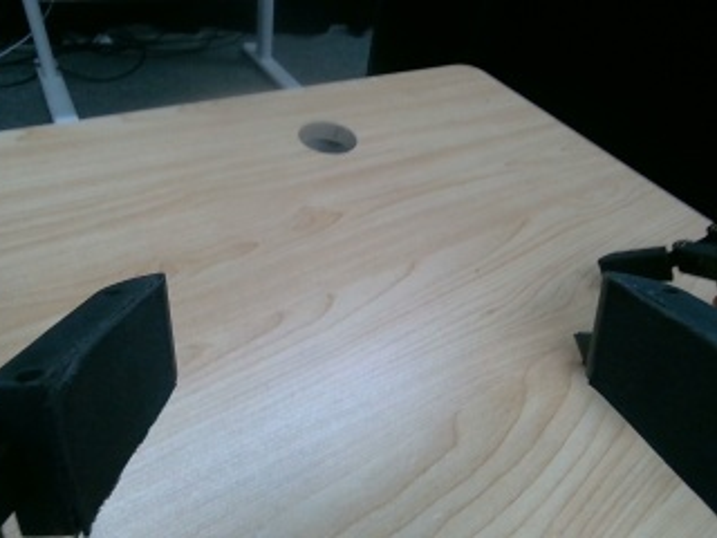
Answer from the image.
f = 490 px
Compute the depth of the spot at pixel (390, 485) in camera coordinates. Use inches. Reply in plain English.
Somewhere near 8.6 in.
For the log: distance between the spot at pixel (220, 294) and the spot at pixel (377, 436)? Use inches. Reply in plain English.
Around 4.6 in, point to point.
How far away from the viewer does the spot at pixel (209, 113) sit? Use inches. Reply in plain English.
15.9 in or so.
Depth check: which is nearer the camera, the spot at pixel (377, 436) or the spot at pixel (406, 99)? Reply in plain English.
That would be the spot at pixel (377, 436).
what depth is the spot at pixel (220, 294) at
Use inches. Reply in plain English.
It's about 10.8 in away.
Guess how far the spot at pixel (559, 393) is from the lens. Use inches. Reply in plain English.
Approximately 10.7 in.
What depth would a depth sensor at the camera report for the spot at pixel (269, 498)? Use inches. Reply in plain English.
Roughly 8.1 in from the viewpoint.
